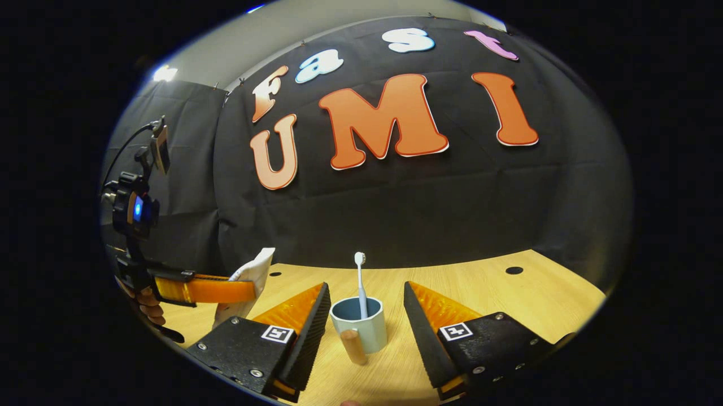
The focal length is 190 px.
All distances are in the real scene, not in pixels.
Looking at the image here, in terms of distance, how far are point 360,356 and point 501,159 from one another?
0.612m

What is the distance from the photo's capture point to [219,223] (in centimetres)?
74.3

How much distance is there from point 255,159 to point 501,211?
3.291 feet

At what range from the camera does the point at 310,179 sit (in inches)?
24.75

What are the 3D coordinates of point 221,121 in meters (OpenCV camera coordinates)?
(-0.804, -0.659, 0.711)

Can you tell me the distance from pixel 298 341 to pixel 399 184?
512 mm

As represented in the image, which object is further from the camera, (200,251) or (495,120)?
(200,251)

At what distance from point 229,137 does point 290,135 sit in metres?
0.474

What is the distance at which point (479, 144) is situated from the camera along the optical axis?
0.403 m

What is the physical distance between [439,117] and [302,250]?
2.389 feet

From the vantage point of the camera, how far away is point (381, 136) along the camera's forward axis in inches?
19.62

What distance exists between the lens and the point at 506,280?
1.122 feet

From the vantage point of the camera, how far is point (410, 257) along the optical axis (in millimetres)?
570

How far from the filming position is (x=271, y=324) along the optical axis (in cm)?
8.0

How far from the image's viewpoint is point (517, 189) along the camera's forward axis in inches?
15.44

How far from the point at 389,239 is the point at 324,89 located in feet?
2.167

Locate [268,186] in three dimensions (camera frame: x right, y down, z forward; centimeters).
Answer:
(-38.7, -16.5, 72.5)

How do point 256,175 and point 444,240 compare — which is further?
point 256,175

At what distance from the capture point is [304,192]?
65.1 centimetres

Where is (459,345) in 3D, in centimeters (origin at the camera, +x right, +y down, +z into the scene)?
(4.4, 6.2, 5.3)
